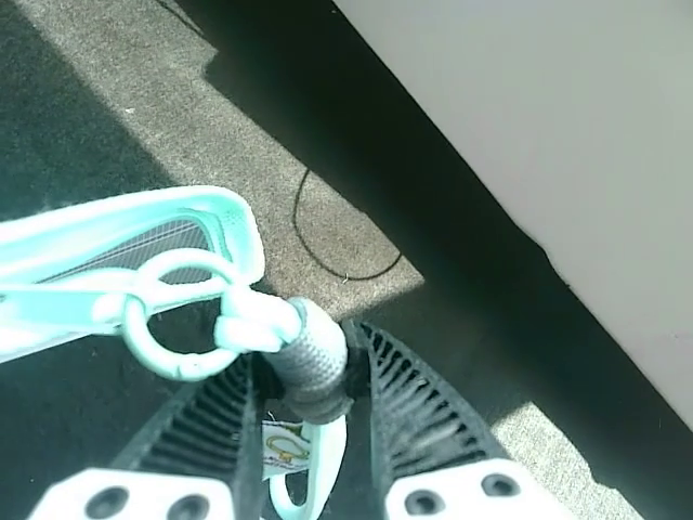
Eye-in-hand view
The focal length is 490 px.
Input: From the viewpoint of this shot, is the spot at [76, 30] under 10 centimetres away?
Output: No
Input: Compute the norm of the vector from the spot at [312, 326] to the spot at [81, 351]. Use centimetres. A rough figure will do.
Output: I get 24 centimetres.
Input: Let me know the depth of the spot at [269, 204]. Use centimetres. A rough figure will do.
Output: Roughly 35 centimetres from the viewpoint.
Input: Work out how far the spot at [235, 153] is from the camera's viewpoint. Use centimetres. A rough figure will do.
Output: I'd say 35 centimetres.
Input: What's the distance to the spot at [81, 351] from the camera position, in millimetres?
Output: The spot at [81, 351] sits about 286 millimetres away.
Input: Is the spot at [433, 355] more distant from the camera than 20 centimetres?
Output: Yes
